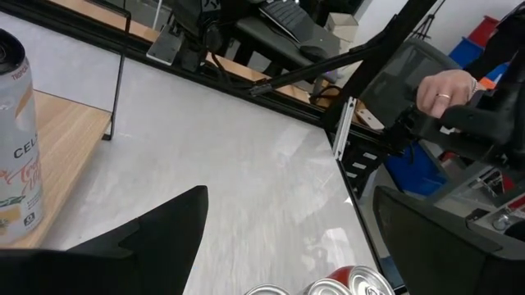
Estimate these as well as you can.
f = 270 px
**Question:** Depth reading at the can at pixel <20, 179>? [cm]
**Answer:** 17.1 cm.

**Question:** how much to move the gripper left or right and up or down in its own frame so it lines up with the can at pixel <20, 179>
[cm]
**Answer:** Left by 16.9 cm and down by 2.1 cm.

